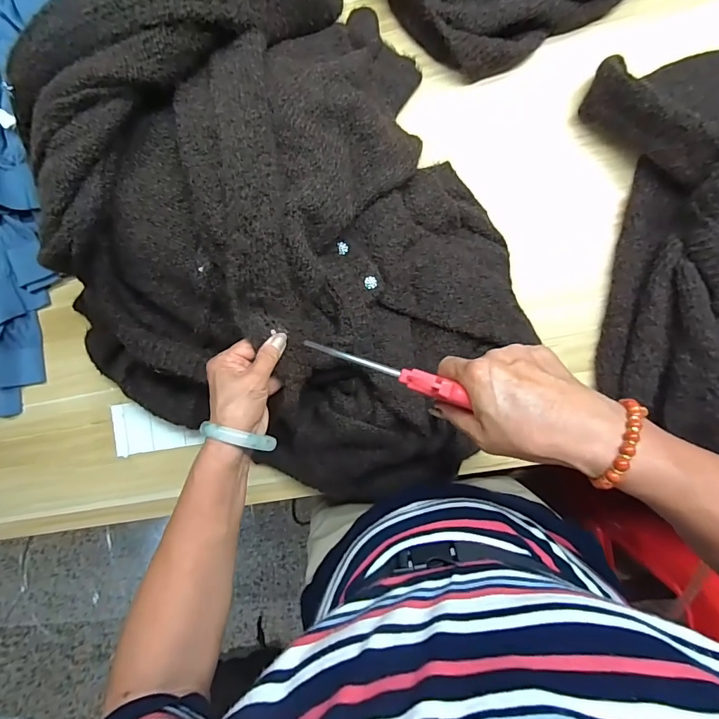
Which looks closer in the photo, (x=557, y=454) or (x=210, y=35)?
(x=557, y=454)

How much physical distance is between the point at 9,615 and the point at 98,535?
1.279 ft

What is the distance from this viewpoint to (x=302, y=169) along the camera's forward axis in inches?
16.38

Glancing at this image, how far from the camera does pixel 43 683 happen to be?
4.499 feet

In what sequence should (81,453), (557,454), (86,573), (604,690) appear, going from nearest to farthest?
(604,690) → (557,454) → (81,453) → (86,573)

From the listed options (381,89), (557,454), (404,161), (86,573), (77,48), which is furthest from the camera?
(86,573)

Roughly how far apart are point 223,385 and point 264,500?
29.1 cm

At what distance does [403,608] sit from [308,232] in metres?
0.337

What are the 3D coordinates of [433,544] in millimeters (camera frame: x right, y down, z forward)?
(59, 152, 368)

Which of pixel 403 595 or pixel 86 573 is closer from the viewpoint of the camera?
pixel 403 595

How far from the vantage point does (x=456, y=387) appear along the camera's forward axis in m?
0.327

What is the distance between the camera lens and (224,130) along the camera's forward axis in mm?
362

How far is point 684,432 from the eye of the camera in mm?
517

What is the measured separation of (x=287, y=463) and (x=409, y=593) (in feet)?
0.922

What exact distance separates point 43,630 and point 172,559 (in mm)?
1533

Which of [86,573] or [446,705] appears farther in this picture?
[86,573]

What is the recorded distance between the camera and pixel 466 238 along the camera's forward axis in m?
0.538

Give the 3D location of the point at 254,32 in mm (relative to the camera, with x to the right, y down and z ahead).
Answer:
(-108, -334, 387)

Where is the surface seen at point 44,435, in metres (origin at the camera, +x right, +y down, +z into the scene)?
(-0.485, 0.114, 0.611)

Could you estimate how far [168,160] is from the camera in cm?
39.0

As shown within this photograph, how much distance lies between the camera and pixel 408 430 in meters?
0.536

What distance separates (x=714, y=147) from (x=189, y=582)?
2.225 feet

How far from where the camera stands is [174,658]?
0.322 metres
